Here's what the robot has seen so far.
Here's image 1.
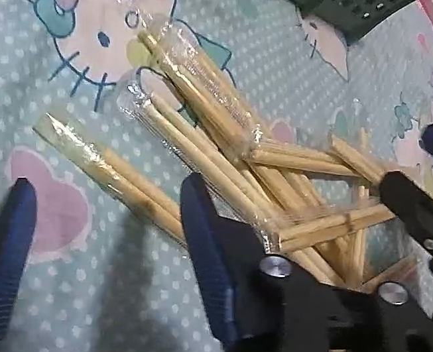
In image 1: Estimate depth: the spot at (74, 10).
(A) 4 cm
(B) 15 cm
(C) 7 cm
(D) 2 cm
(B)
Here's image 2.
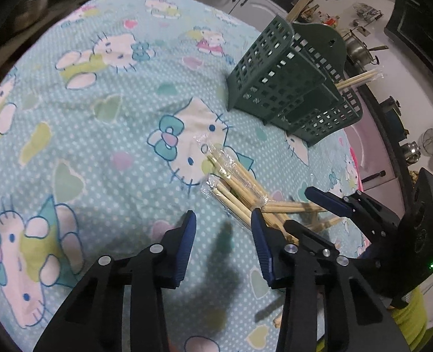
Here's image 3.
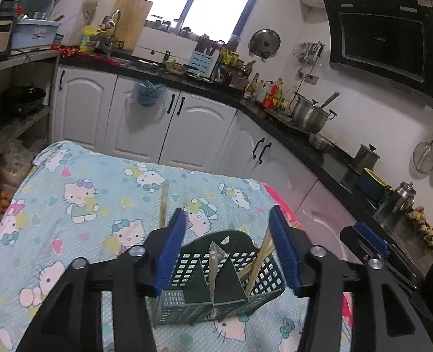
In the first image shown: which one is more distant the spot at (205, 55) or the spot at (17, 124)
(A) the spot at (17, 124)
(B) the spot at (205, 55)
(B)
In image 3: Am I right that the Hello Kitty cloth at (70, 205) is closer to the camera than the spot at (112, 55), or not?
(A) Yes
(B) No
(A)
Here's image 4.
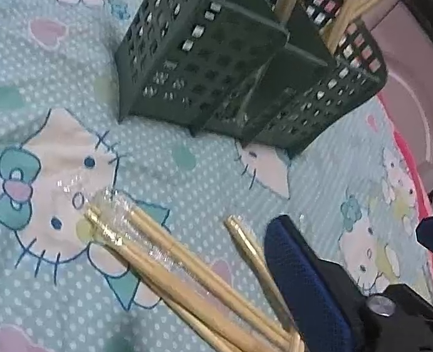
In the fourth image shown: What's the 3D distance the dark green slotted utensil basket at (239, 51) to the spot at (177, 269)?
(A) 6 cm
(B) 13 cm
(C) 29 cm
(B)
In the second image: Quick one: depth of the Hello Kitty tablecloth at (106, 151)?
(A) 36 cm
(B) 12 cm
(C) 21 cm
(B)
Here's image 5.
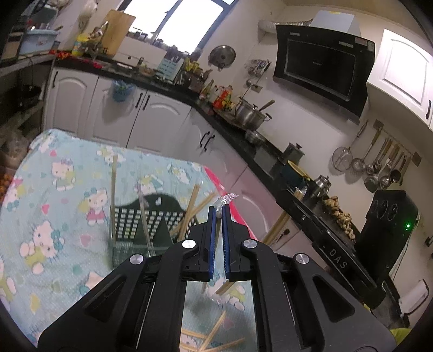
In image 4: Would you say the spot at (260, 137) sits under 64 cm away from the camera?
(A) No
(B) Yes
(B)
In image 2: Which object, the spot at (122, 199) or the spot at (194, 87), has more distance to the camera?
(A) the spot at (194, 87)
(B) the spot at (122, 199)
(A)
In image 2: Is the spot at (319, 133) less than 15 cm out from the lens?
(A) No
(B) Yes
(A)
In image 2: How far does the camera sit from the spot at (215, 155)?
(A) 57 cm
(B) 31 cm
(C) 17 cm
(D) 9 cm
(C)
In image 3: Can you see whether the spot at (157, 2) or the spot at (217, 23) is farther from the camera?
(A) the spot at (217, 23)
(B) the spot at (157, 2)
(A)
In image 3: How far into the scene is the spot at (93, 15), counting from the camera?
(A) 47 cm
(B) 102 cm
(B)
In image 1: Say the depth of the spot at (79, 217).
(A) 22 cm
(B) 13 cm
(B)
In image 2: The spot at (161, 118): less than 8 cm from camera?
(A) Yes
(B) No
(B)
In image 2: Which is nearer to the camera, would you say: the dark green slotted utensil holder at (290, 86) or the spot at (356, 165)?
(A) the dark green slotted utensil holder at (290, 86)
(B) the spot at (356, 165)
(A)
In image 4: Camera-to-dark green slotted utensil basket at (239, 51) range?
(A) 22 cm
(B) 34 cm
(A)
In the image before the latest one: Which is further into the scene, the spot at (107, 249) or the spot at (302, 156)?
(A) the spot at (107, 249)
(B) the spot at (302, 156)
(B)
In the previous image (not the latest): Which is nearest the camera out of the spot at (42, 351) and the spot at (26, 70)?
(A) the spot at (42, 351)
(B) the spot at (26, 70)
(A)
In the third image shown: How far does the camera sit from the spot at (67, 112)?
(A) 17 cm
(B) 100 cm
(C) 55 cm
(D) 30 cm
(B)
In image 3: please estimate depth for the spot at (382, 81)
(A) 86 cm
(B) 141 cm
(A)
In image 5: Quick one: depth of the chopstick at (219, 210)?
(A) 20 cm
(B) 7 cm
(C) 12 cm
(C)
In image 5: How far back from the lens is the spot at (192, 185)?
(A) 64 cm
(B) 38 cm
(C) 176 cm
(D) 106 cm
(A)
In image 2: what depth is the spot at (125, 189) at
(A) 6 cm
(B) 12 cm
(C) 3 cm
(B)
